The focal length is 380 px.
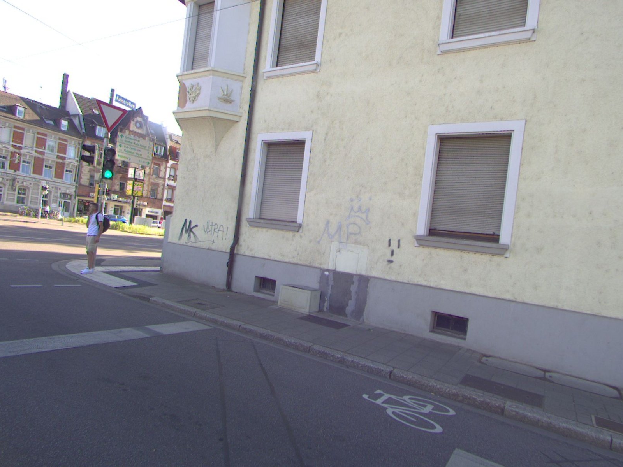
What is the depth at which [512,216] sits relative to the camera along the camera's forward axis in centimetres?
598

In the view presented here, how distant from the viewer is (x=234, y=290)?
8.99 meters

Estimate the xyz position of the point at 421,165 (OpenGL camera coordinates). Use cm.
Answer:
(198, 116, -683)

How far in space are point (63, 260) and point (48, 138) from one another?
51.0 metres

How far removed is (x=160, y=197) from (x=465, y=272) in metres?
67.2

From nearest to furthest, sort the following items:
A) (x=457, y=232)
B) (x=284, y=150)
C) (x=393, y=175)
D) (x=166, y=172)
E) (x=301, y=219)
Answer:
1. (x=457, y=232)
2. (x=393, y=175)
3. (x=301, y=219)
4. (x=284, y=150)
5. (x=166, y=172)

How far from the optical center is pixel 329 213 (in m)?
7.83

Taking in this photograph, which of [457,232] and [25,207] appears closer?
[457,232]

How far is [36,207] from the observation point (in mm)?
51935

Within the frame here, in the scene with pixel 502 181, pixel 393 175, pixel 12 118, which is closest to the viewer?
pixel 502 181

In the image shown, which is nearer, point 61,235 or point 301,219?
point 301,219

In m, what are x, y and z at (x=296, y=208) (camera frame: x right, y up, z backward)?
(-0.32, 0.53, -8.47)

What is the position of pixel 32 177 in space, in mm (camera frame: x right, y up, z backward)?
(-35918, 6913, -51085)

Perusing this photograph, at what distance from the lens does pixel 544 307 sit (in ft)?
18.4

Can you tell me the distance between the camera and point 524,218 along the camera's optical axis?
19.3 feet

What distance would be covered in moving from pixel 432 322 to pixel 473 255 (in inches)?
50.4

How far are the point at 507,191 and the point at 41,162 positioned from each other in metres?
60.6

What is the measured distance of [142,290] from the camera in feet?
27.1

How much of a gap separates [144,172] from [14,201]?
2751cm

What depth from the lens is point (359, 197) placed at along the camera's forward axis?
7.47 meters

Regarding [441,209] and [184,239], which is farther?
[184,239]

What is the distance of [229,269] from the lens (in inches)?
352

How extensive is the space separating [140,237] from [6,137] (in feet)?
113
